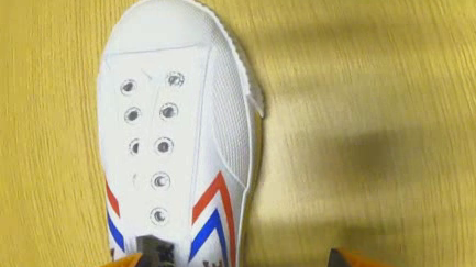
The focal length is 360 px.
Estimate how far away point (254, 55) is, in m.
0.229
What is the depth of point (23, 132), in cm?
25.4
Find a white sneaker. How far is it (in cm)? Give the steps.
Position in the image: (177, 90)
Edges: (106, 194), (248, 188)
Size in the image = √((248 − 106)² + (194 − 188)²) = 142 px
Physical size ≈ 7.1 cm
Depth = focal length × physical size ÷ size in the image = 360 × 7.1 ÷ 142 = 18.0 cm
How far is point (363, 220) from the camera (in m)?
0.206
